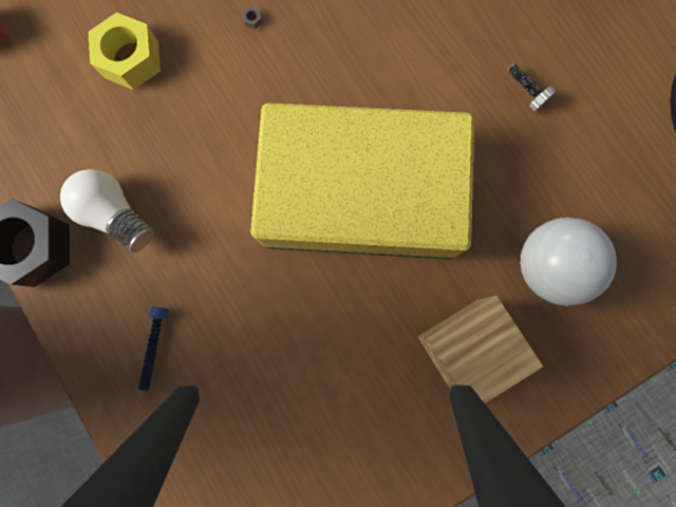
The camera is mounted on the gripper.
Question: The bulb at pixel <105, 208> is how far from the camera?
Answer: 260 millimetres

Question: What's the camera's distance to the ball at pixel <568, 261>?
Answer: 233 millimetres

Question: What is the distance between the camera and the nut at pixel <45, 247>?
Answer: 262 millimetres

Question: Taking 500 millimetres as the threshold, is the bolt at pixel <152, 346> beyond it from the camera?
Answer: no

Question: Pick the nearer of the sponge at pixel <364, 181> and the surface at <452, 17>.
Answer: the sponge at pixel <364, 181>

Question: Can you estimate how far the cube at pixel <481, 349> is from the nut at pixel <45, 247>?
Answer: 219 millimetres

